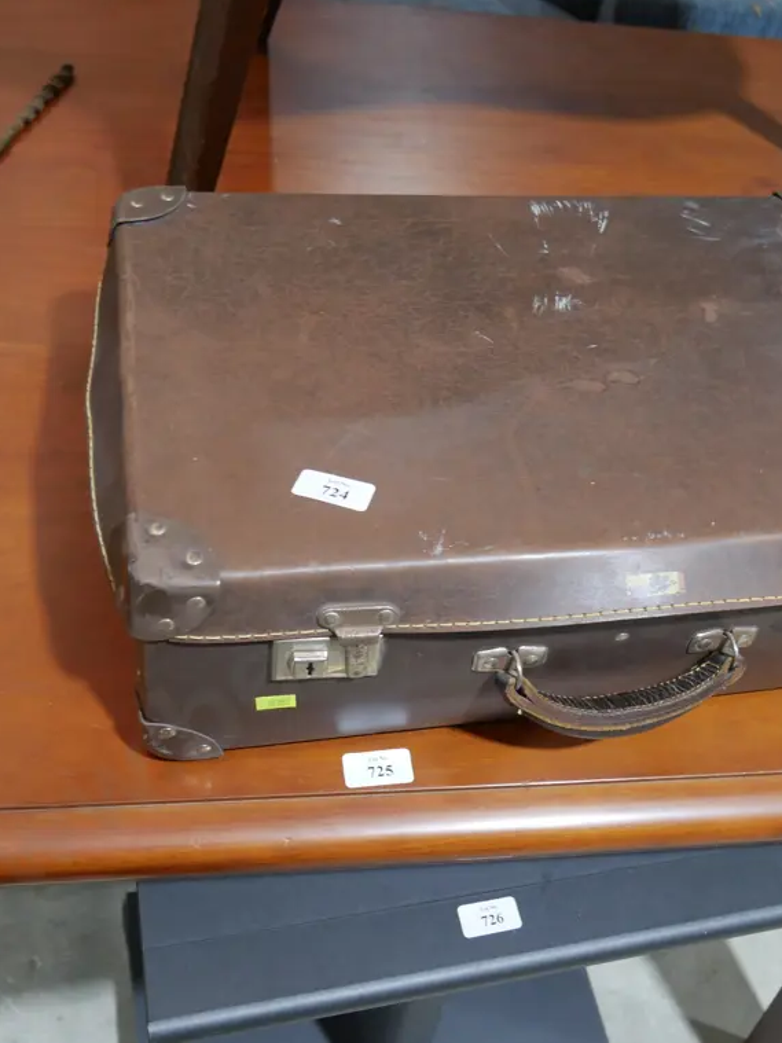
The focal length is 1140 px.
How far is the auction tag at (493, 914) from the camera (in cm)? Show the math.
Endpoints: (459, 923), (519, 911)
Real size ≈ 3.9 cm
Size in the image = √((519 - 459)² + (923 - 911)²) = 61 px
Depth = focal length · real size / size in the image = 1140 · 3.9 / 61 = 72.9 cm
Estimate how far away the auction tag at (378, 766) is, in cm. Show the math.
Endpoints: (342, 772), (413, 766)
Real size ≈ 4.0 cm
Size in the image = √((413 - 342)² + (772 - 766)²) = 71 px
Depth = focal length · real size / size in the image = 1140 · 4.0 / 71 = 64.2 cm
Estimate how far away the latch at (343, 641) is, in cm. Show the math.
Endpoints: (272, 645), (384, 639)
Real size ≈ 5.7 cm
Size in the image = √((384 - 272)² + (645 - 639)²) = 112 px
Depth = focal length · real size / size in the image = 1140 · 5.7 / 112 = 58.0 cm
